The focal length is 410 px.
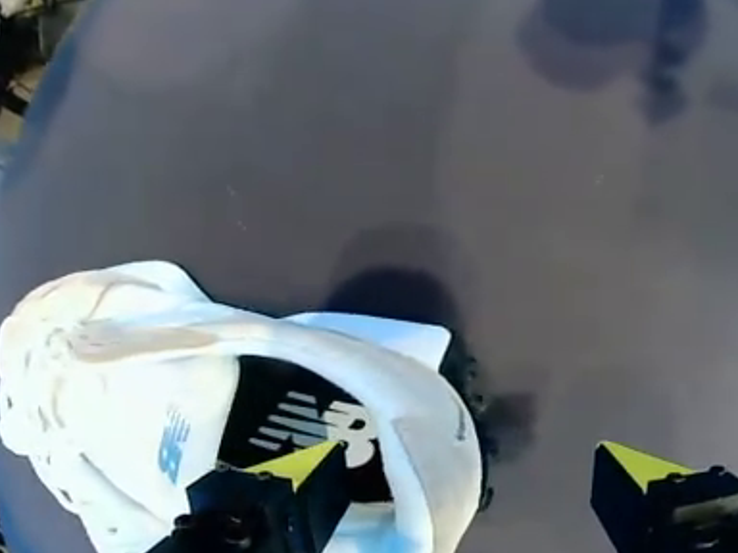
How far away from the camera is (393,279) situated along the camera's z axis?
0.662 feet

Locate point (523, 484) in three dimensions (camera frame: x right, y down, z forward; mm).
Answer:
(79, 114, 187)

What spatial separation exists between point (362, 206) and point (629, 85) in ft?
0.59

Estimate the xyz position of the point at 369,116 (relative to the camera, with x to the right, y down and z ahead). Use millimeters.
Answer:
(-3, -87, 209)

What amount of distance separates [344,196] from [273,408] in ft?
0.36

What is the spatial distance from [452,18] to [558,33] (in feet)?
0.22

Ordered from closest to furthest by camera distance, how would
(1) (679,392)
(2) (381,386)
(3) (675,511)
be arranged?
(3) (675,511) → (2) (381,386) → (1) (679,392)

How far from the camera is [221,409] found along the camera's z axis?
118mm

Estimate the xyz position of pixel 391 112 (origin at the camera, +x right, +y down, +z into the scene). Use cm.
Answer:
(0.8, -8.9, 20.8)

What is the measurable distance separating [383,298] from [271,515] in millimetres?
139

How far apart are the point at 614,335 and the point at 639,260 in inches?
1.79

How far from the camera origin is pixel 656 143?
0.19 meters

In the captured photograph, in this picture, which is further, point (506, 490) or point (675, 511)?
point (506, 490)

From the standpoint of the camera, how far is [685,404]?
178 mm

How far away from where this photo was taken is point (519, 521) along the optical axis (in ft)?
0.61

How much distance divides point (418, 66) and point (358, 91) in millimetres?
36

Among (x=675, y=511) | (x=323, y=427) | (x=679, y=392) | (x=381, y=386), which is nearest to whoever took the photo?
(x=675, y=511)

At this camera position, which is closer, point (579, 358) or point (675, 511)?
point (675, 511)

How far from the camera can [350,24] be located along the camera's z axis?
215 millimetres

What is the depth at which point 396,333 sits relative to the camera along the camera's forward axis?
6.95 inches

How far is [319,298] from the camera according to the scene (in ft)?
0.67

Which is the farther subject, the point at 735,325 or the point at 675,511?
the point at 735,325

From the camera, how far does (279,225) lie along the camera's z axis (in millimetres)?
210
